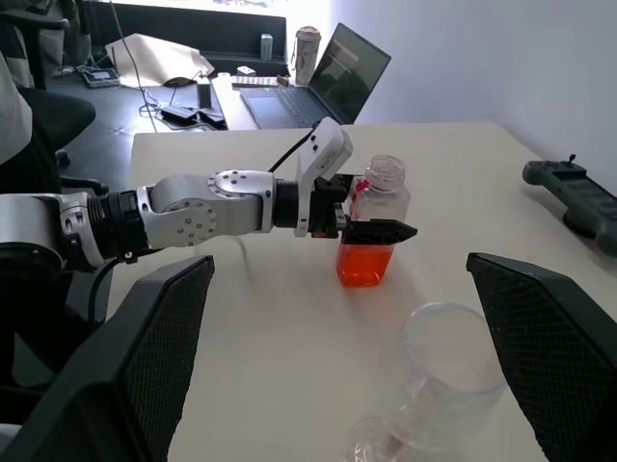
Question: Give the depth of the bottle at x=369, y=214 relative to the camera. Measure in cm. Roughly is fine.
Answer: 37 cm.

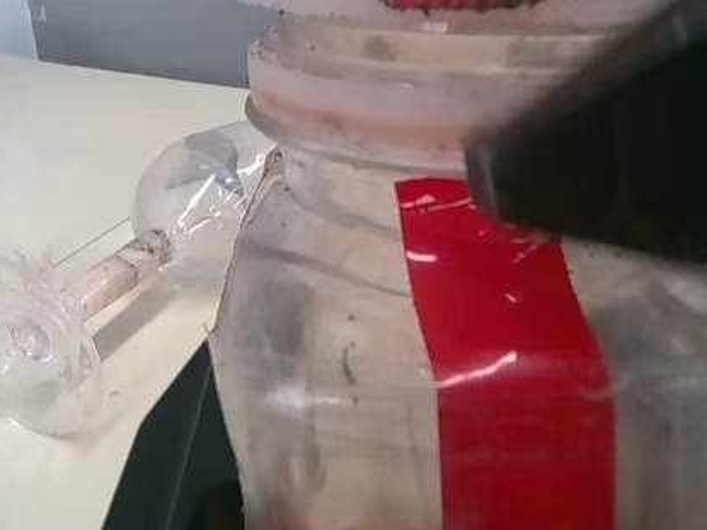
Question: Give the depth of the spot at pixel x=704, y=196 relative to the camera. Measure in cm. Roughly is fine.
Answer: 6 cm.

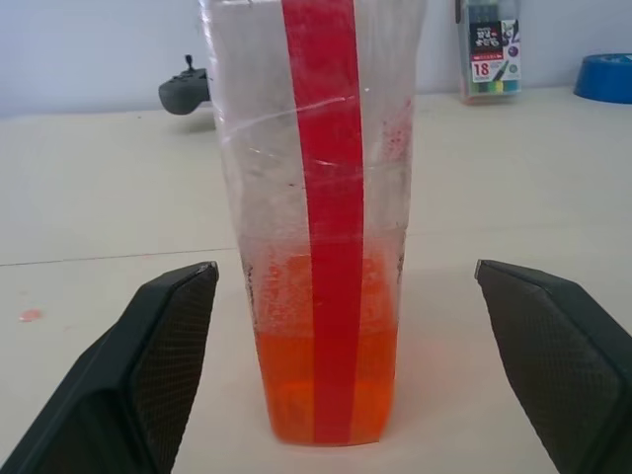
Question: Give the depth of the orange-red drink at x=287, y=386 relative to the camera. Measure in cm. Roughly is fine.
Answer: 12 cm.

